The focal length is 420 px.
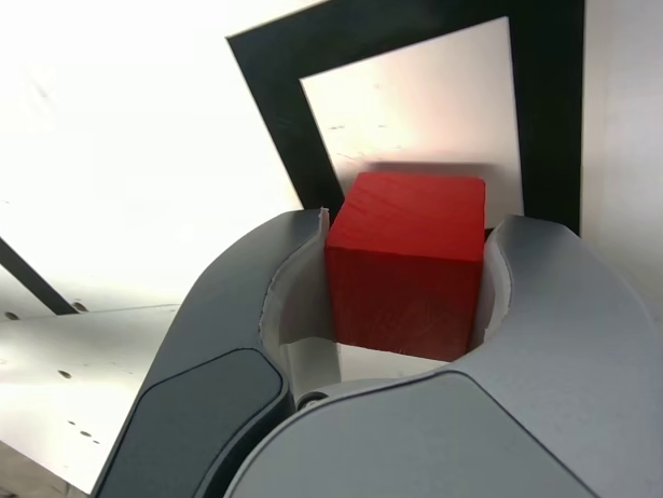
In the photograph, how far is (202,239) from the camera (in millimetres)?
190

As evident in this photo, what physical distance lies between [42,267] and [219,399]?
0.705 feet

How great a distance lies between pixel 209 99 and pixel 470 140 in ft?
0.29

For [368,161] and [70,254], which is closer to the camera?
[368,161]

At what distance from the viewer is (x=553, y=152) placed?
133 mm

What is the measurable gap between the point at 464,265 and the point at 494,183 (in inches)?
2.27

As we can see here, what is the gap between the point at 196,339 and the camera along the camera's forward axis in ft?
0.26

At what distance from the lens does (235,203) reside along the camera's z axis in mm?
172

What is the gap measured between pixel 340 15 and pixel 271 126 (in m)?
0.04

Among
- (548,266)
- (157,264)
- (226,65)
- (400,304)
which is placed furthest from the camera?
(157,264)

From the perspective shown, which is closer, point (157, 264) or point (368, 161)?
point (368, 161)

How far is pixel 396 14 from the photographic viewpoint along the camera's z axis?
117 mm

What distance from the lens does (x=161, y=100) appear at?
0.15 m

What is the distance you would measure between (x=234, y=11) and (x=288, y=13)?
16mm

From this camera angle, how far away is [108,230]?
198 mm

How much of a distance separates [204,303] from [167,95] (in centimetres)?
9.4

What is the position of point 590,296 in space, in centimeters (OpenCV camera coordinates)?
(4.6, 0.8, 7.4)

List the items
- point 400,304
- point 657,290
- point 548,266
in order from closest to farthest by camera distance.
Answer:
point 548,266, point 400,304, point 657,290

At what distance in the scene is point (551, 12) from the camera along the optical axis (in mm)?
110

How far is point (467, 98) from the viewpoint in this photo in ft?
0.42

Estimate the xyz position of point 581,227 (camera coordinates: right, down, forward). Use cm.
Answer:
(8.9, -0.7, 14.9)

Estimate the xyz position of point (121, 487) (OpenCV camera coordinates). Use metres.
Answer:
(-0.029, 0.033, 0.058)

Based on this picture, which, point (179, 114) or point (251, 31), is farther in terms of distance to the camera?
point (179, 114)
